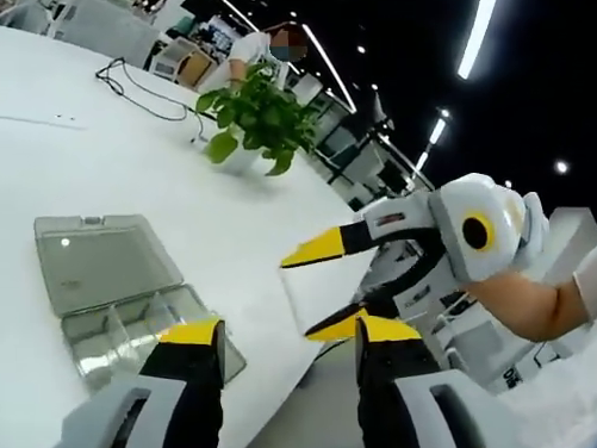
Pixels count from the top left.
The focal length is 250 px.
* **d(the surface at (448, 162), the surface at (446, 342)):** 165.9 in
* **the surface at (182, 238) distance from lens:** 14.7 in
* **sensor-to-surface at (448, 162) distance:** 184.6 in
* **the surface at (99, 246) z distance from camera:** 8.6 in
